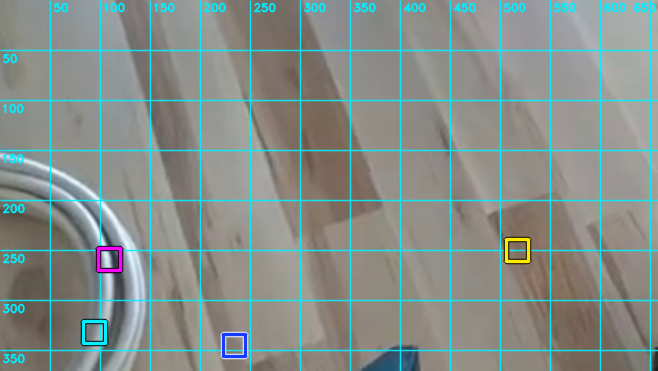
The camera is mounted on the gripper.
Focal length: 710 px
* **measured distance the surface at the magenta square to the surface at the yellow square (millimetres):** 177
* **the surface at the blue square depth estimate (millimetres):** 313
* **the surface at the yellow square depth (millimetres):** 323
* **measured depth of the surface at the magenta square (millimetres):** 318
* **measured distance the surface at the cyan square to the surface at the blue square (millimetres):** 54
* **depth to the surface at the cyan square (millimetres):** 302
